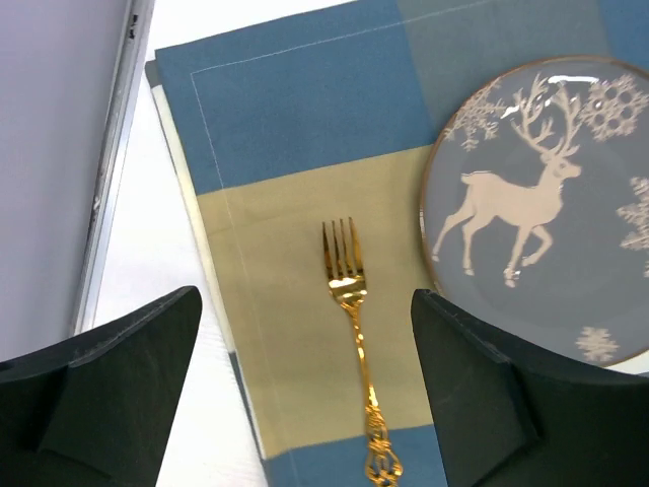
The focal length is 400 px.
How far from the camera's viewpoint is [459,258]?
26.9 cm

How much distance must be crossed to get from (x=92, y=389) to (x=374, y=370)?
8.90 inches

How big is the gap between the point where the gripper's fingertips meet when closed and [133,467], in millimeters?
76

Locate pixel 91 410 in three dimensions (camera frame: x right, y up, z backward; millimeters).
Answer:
(-46, -32, -79)

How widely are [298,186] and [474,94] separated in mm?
131

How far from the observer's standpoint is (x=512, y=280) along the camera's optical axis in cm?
27.4

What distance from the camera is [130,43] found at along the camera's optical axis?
0.28 metres

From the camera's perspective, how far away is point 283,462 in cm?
28.3

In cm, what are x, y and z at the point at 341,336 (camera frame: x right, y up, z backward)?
(1.5, -6.1, -27.9)

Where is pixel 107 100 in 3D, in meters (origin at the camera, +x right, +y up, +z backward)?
(-0.154, 0.108, -0.284)

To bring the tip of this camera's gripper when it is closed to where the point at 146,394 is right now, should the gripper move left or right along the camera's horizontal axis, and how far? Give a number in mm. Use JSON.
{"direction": "left", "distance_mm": 40}

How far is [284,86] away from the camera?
27.3cm

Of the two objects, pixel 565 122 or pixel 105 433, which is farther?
pixel 565 122

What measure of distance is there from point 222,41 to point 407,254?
0.20 metres

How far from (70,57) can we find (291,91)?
0.14 m

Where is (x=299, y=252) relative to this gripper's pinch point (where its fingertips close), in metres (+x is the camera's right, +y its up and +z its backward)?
(-0.009, 0.015, -0.127)

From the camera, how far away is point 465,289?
26.9cm

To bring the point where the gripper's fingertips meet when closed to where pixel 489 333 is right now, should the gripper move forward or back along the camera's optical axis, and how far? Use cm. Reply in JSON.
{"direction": "back", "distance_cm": 5.2}

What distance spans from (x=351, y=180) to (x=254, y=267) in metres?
0.09

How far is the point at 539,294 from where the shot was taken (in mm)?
275

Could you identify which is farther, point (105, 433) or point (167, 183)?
point (167, 183)

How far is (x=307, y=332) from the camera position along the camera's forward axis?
279 mm

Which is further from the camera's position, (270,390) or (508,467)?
(270,390)

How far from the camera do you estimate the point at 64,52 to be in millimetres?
249

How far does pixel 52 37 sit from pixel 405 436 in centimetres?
34.8
